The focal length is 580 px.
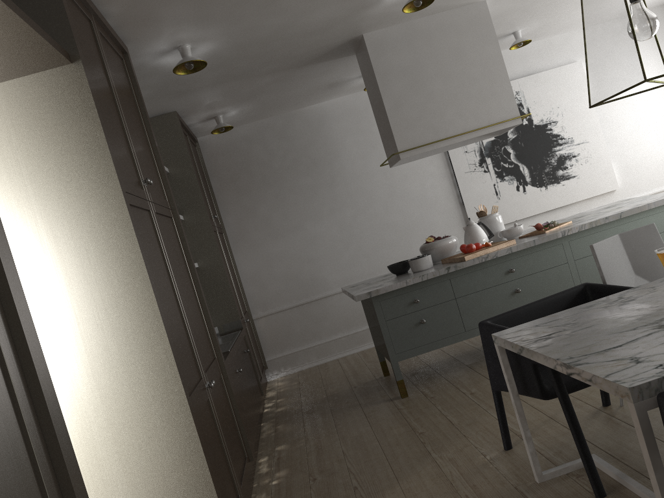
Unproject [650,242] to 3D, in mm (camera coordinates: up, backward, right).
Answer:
(28, -2617, 1450)

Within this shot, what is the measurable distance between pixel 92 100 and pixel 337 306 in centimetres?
377

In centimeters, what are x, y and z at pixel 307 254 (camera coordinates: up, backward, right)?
(-5, -546, -24)

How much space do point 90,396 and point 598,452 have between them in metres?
1.91

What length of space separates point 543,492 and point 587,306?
27.3 inches

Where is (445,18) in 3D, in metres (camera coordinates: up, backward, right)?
(1.59, -3.97, 0.78)

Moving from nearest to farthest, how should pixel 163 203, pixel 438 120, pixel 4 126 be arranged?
1. pixel 4 126
2. pixel 163 203
3. pixel 438 120

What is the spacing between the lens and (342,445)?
124 inches

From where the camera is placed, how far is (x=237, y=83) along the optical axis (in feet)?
13.7

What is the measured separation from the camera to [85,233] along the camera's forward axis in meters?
1.97

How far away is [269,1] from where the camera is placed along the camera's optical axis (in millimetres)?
2985

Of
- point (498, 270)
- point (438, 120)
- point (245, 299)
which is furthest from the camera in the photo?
point (245, 299)

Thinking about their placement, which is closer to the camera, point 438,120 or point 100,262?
point 100,262

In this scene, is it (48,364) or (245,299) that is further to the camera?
(245,299)

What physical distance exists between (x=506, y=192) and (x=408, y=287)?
2.42m

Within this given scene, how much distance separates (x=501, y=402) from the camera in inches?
96.5

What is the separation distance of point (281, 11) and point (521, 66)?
332cm

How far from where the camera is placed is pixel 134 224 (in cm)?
201

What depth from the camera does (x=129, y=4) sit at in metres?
2.58

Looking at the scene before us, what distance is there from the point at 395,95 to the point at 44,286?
8.86 ft

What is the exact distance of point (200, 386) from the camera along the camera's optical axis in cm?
237

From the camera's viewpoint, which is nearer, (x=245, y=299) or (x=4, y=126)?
(x=4, y=126)

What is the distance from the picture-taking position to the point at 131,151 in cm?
245
